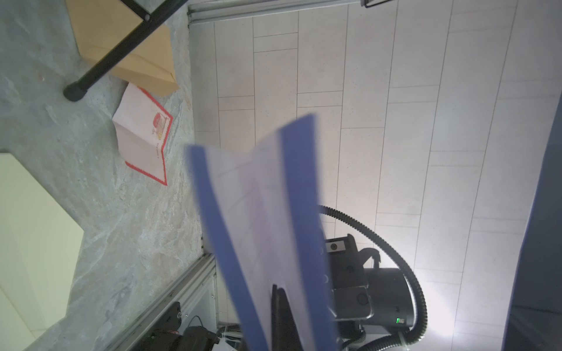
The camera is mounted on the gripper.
the point at x=51, y=211 distance from lens ... 26.0 cm.
distant one of the point at x=504, y=173, the point at x=56, y=292 ... The point at x=504, y=173.
the point at x=111, y=292 distance to camera ... 34.4 cm.
3D dist the point at x=51, y=211 to the point at x=385, y=171 ... 69.2 cm.
